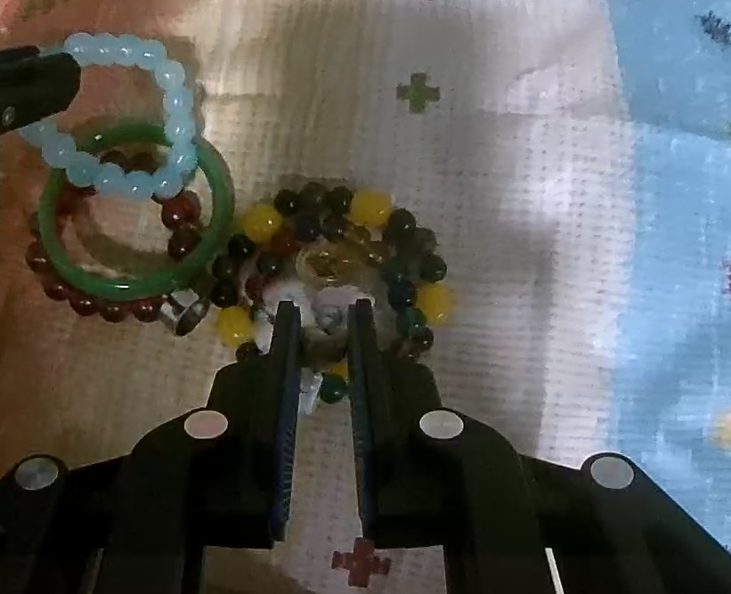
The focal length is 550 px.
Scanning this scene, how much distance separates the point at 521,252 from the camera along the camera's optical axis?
0.186 m

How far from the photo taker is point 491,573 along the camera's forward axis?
58 mm

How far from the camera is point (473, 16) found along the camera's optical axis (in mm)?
199

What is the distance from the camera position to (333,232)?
0.190m

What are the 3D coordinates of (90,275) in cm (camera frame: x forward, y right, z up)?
(17.5, -9.5, 0.4)

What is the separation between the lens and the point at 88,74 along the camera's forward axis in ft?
0.667

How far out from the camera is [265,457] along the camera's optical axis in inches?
3.12

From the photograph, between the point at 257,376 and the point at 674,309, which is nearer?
the point at 257,376

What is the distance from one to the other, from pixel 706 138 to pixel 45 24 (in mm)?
304

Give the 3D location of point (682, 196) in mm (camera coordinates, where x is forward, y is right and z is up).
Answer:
(185, 123, 33)

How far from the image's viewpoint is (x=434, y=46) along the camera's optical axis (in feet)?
0.649

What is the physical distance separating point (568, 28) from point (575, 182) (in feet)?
0.228

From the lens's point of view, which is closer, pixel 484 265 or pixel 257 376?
pixel 257 376

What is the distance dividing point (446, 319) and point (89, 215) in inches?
5.52

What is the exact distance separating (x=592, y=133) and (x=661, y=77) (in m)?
0.047

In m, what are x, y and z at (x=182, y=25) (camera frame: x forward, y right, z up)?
(0.205, -0.079, 0.115)

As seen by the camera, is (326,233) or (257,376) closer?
(257,376)

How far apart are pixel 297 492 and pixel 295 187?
10.8cm

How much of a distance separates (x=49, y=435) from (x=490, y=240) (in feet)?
0.587

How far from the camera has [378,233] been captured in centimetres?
18.8

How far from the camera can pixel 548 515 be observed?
7.2 cm
